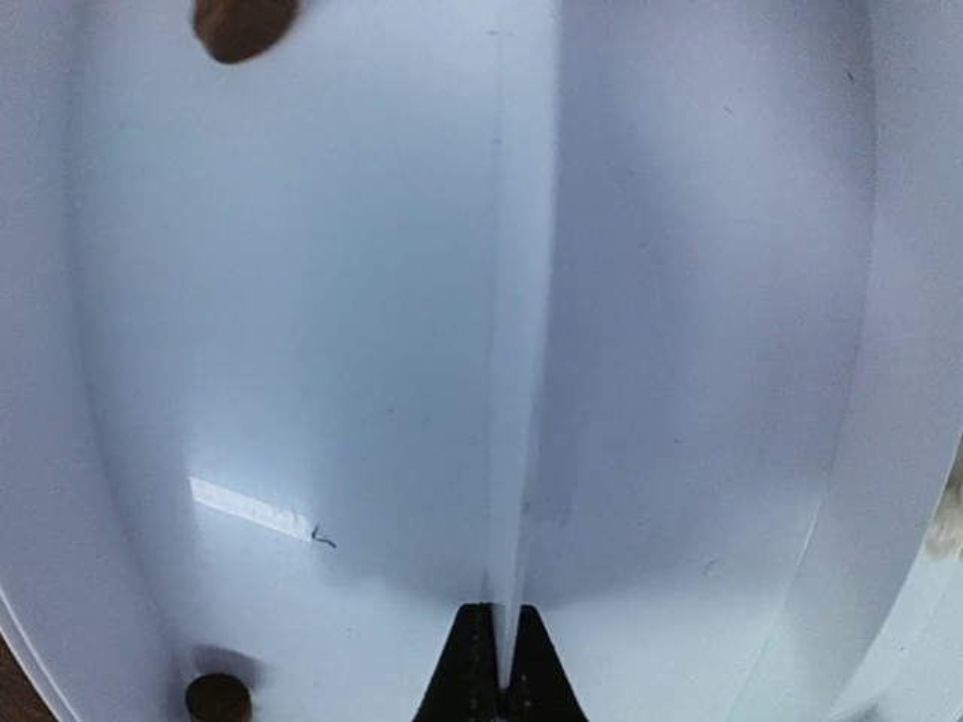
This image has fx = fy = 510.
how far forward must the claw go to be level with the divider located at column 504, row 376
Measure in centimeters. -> approximately 1.4 centimeters
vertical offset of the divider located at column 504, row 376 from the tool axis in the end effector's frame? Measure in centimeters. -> 5.0 centimeters up
